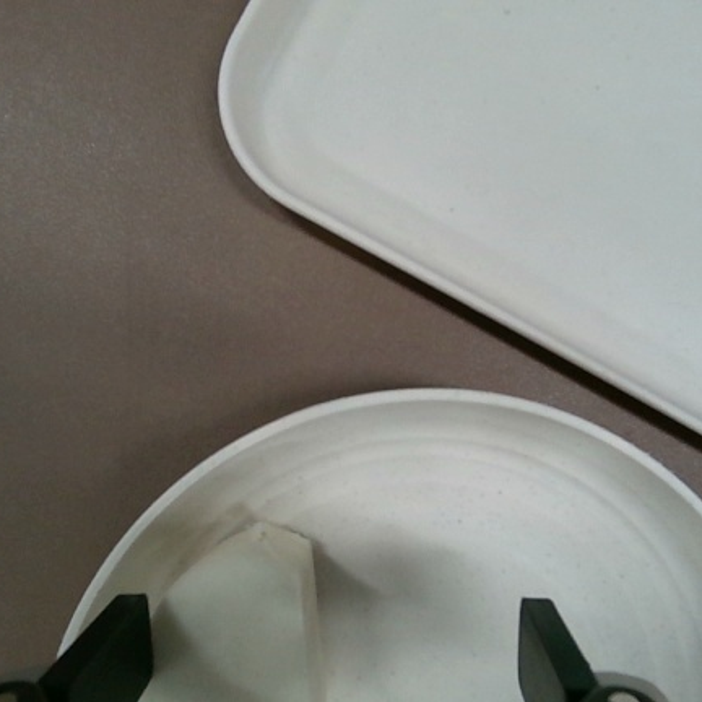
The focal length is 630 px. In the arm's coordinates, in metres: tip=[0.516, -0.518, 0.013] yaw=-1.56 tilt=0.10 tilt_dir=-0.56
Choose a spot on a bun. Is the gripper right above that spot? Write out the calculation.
Bun: at (239, 650)
Spot straight below the gripper: (334, 618)
Gap right in the picture ~ -0.022 m
Gap up in the picture ~ 0.003 m
Picture right, in the arm's axes = (cos(yaw), sin(yaw)) = (cos(-1.56), sin(-1.56)) = (0.011, -1.000)
Picture up, in the arm's axes = (-sin(yaw), cos(yaw)) = (1.000, 0.011)
Move = gap right * picture right + gap up * picture up = -0.022 * (0.011, -1.000) + 0.003 * (1.000, 0.011) = (0.003, 0.022) m
Target = tip + move = (0.516, -0.518) + (0.003, 0.022) = (0.519, -0.496) m
Length of the move = sqrt(0.003**2 + 0.022**2) = 0.022 m
Lined up (within 0.02 m)? 0.022 >= 0.02, so no
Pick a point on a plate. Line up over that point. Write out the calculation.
Plate: at (499, 488)
Spot straight below the gripper: (334, 618)
Gap right in the picture ~ 0.046 m
Gap up in the picture ~ 0.036 m
Picture right, in the arm's axes = (cos(yaw), sin(yaw)) = (cos(-1.56), sin(-1.56)) = (0.011, -1.000)
Picture up, in the arm's axes = (-sin(yaw), cos(yaw)) = (1.000, 0.011)
Move = gap right * picture right + gap up * picture up = 0.046 * (0.011, -1.000) + 0.036 * (1.000, 0.011) = (0.037, -0.046) m
Target = tip + move = (0.516, -0.518) + (0.037, -0.046) = (0.553, -0.564) m
Length of the move = sqrt(0.037**2 + (-0.046)**2) = 0.059 m
Lined up to begin with (within 0.02 m)? 0.059 >= 0.02, so no
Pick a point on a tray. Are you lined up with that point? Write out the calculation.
Tray: at (580, 195)
Spot straight below the gripper: (334, 618)
Gap right in the picture ~ 0.071 m
Gap up in the picture ~ 0.118 m
Picture right, in the arm's axes = (cos(yaw), sin(yaw)) = (cos(-1.56), sin(-1.56)) = (0.011, -1.000)
Picture up, in the arm's axes = (-sin(yaw), cos(yaw)) = (1.000, 0.011)
Move = gap right * picture right + gap up * picture up = 0.071 * (0.011, -1.000) + 0.118 * (1.000, 0.011) = (0.119, -0.070) m
Target = tip + move = (0.516, -0.518) + (0.119, -0.070) = (0.635, -0.588) m
Length of the move = sqrt(0.119**2 + (-0.070)**2) = 0.138 m
Lined up (within 0.02 m)? 0.138 >= 0.02, so no
